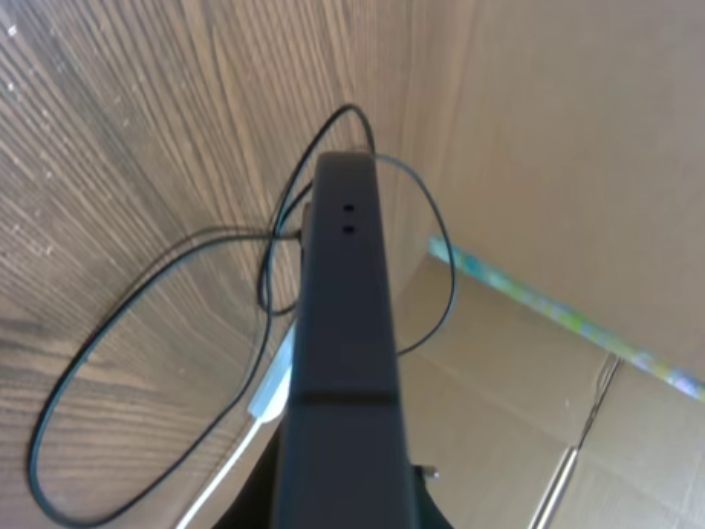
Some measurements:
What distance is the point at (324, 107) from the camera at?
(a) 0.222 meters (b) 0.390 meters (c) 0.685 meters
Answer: b
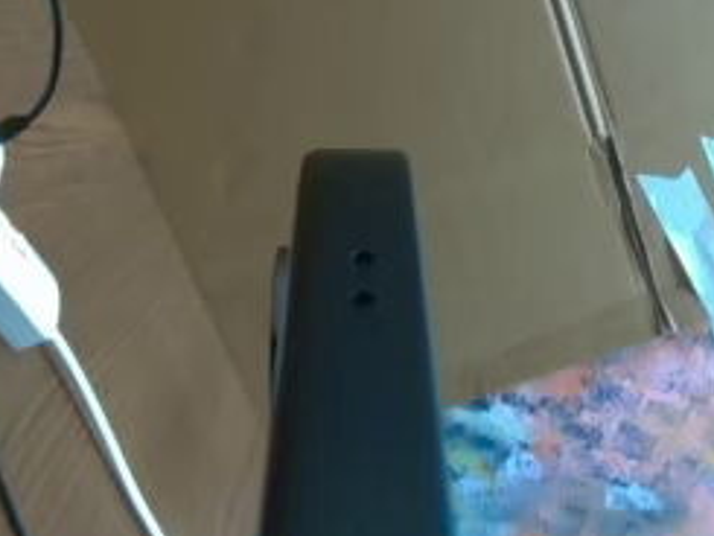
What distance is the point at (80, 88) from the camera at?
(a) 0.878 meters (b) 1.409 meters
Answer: a
